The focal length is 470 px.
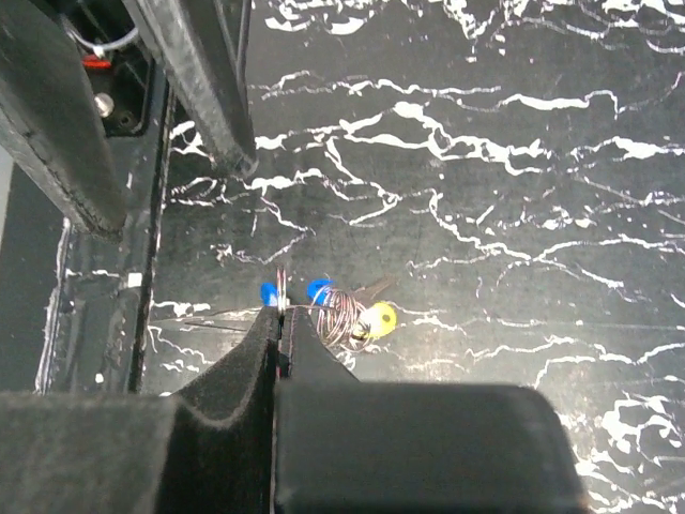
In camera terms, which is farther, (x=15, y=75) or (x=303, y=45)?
(x=303, y=45)

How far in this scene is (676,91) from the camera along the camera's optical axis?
1.155ft

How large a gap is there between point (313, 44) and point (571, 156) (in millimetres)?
212

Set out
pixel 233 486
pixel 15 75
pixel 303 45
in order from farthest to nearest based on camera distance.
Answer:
pixel 303 45 > pixel 15 75 > pixel 233 486

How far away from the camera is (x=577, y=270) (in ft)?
1.068

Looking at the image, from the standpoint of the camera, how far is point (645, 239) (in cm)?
32.9

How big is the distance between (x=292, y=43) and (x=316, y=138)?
0.086 m

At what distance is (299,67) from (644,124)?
0.843 feet

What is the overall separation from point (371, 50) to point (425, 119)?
0.072 m

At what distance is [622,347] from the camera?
1.031 ft

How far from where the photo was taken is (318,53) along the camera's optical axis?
36.7cm

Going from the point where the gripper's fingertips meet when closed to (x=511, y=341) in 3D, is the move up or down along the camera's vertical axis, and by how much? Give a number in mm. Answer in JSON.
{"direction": "down", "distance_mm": 37}

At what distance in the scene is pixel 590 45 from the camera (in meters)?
0.362

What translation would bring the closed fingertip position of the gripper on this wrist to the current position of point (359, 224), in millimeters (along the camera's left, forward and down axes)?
(-30, 188, -43)

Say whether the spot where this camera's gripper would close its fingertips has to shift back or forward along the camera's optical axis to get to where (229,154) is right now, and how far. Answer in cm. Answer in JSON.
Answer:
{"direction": "back", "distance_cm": 5.5}

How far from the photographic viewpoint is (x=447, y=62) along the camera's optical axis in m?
0.362

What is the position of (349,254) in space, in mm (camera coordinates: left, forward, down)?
(-4, 332, -2)

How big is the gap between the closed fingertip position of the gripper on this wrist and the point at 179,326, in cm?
20.3

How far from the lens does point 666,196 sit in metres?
0.335

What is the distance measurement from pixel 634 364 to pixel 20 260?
440 millimetres

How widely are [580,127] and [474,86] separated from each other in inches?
3.20

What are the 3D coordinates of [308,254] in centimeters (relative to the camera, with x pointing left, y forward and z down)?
(2.5, 33.3, -0.2)

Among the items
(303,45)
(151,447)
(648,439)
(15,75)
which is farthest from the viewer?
(303,45)

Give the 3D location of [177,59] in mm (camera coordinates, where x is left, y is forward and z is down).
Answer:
(31, 84, -37)

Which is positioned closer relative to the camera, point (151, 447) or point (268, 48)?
point (151, 447)

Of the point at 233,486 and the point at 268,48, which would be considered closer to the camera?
the point at 233,486

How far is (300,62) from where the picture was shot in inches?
14.41
